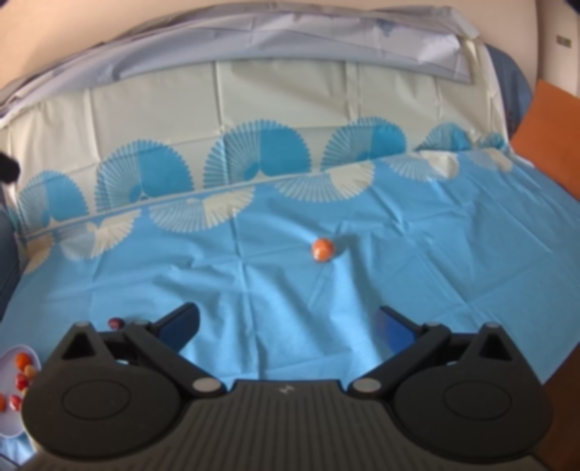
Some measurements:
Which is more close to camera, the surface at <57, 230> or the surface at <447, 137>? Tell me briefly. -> The closer one is the surface at <57, 230>.
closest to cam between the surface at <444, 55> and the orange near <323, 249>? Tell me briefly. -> The closer one is the orange near <323, 249>.
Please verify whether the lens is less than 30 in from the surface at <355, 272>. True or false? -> True
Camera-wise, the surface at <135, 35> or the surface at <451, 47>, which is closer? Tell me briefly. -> Looks like the surface at <135, 35>.
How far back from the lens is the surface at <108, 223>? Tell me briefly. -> 23.3 in, roughly.
